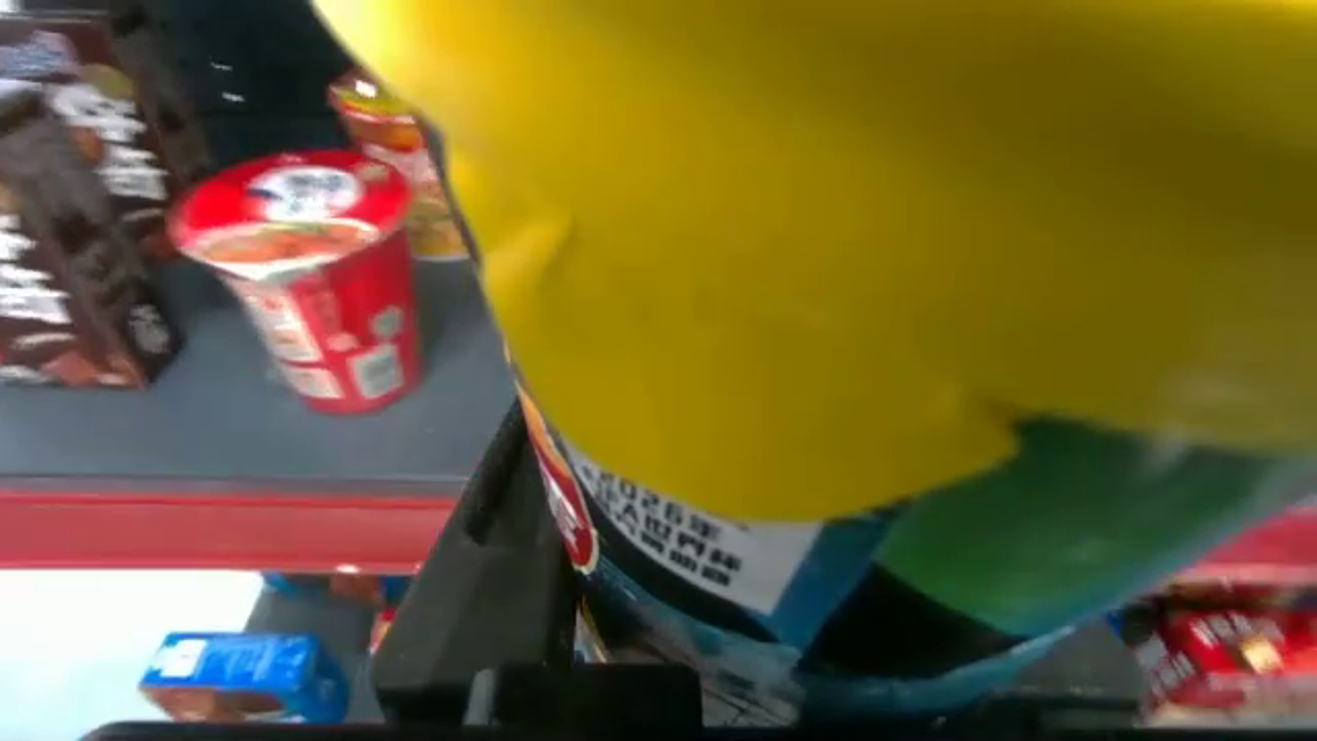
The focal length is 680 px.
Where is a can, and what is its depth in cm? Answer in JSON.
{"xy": [291, 223], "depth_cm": 28.6}
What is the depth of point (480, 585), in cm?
7.4
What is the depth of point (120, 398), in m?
0.346
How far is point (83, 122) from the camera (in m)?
0.364
